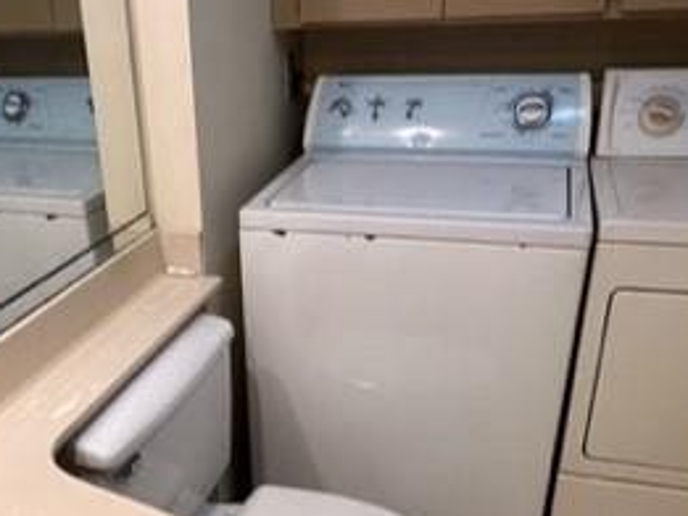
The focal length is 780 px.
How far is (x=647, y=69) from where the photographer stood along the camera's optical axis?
2108mm

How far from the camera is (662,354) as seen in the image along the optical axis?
1652mm

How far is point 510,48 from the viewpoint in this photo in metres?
2.24

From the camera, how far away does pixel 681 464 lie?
1.73 metres

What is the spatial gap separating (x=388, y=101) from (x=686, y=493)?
1.17 metres

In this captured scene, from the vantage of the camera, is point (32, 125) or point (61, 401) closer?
point (61, 401)

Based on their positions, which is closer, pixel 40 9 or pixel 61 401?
pixel 61 401

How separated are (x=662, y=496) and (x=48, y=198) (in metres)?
1.43

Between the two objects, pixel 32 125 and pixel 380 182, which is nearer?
pixel 32 125

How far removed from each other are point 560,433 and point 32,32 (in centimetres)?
139

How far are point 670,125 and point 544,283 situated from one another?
649 mm

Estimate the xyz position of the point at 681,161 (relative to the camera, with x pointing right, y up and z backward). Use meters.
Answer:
(0.75, 0.20, -2.01)

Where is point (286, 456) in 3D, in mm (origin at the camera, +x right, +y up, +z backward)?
(-149, -502, -1909)

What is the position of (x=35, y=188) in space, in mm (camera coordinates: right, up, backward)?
(-579, 129, -1423)

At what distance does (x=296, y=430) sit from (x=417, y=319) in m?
0.42

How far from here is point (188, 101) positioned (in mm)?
1527

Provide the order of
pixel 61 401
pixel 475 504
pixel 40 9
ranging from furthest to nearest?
pixel 475 504 > pixel 40 9 > pixel 61 401

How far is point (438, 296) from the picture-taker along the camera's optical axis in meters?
1.68

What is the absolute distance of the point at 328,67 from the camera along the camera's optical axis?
2.32 metres

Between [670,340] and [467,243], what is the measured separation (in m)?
0.43

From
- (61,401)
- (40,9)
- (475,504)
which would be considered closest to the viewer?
(61,401)

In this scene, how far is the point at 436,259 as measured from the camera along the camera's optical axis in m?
1.65

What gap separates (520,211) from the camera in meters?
1.67
